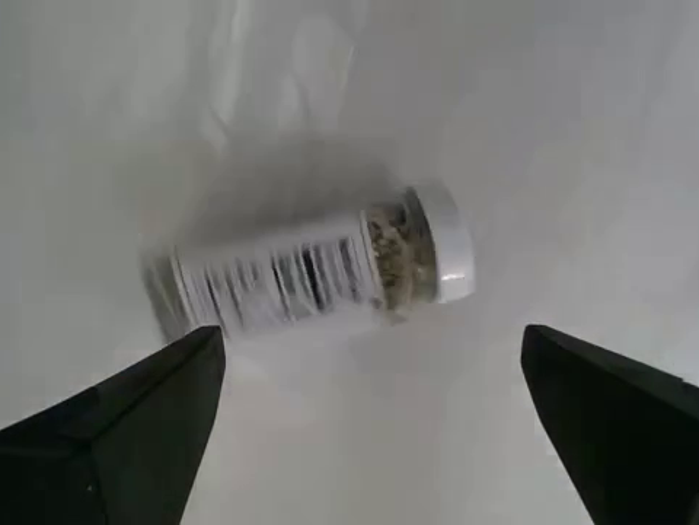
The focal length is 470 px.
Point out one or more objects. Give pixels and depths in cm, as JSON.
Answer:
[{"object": "toppled white-lidded spice jar", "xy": [312, 273], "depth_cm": 15.0}]

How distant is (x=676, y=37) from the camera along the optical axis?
0.657ft

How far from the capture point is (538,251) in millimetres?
209

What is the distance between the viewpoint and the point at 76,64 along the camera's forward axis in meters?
0.174

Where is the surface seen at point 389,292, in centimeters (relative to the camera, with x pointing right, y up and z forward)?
(1.3, -1.0, 15.5)

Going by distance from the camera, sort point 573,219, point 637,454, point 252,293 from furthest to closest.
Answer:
point 573,219, point 252,293, point 637,454

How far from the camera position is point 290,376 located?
20.5cm

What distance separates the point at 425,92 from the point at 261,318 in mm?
112

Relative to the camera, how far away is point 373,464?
0.217 metres

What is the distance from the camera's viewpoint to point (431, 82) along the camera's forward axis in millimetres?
191

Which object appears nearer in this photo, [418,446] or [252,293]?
[252,293]

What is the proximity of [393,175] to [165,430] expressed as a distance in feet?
0.471

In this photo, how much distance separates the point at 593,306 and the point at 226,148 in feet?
0.574

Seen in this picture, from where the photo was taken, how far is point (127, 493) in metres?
0.066

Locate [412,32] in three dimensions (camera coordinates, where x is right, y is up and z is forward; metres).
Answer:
(0.025, 0.091, 0.187)

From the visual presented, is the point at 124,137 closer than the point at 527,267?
Yes

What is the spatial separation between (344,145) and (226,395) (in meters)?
0.118

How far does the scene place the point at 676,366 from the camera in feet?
0.749
